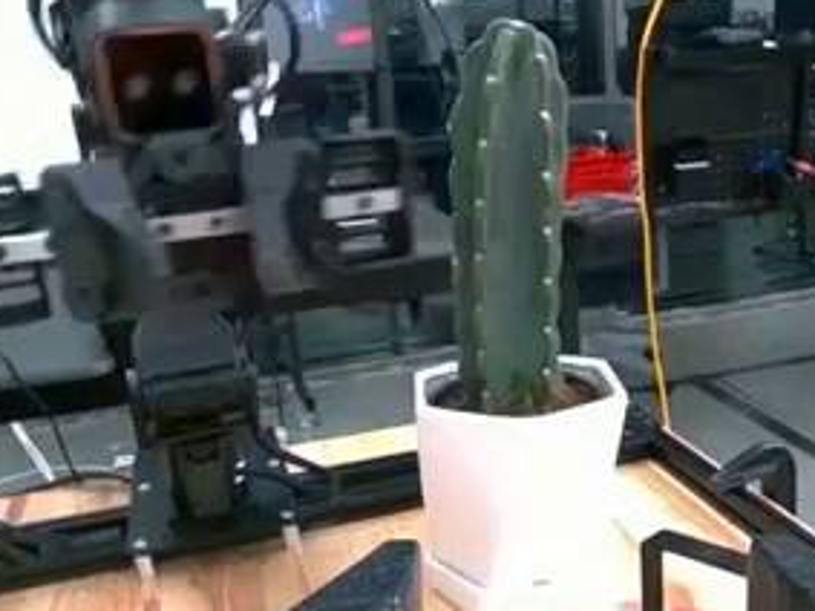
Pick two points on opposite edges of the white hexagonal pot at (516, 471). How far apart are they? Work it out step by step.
Actual size ≈ 12.1 cm
Opposite edges: (425, 495), (615, 486)
Apparent size = √((615 − 425)² + (495 − 486)²) = 190 px
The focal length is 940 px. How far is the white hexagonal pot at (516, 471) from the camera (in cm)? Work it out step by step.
Distance = focal length × actual size / apparent size = 940 × 12.1 / 190 = 59.9 cm
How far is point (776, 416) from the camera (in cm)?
333.6
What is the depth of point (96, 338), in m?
1.087
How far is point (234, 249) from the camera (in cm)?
38.0
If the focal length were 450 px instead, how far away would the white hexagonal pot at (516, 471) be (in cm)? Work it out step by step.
Distance = focal length × actual size / apparent size = 450 × 12.1 / 190 = 28.7 cm
